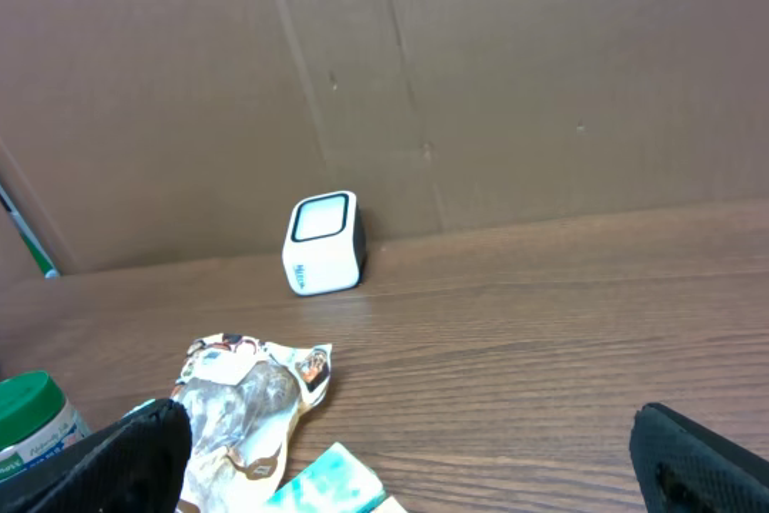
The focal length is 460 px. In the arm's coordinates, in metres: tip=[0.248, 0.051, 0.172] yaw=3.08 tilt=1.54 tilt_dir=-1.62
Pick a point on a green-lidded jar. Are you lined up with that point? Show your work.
Green-lidded jar: pixel (23, 422)
Where the gripper would land if lowered straight down: below the image
Error right in the image ≈ -0.315 m
Error up in the image ≈ 0.169 m
Image right, in the arm's axes = (cos(yaw), sin(yaw)) = (cos(3.08), sin(3.08)) = (-0.998, 0.062)
Image up, in the arm's axes = (-sin(yaw), cos(yaw)) = (-0.062, -0.998)
Move = error right × image right + error up × image up = -0.315 × (-0.998, 0.062) + 0.169 × (-0.062, -0.998) = (0.304, -0.188) m
Goal = tip + move = (0.248, 0.051) + (0.304, -0.188) = (0.552, -0.137) m
Distance to move = √(0.304² + (-0.188)²) = 0.357 m
Lined up (within 0.02 m)? 0.357 ≥ 0.02, so no
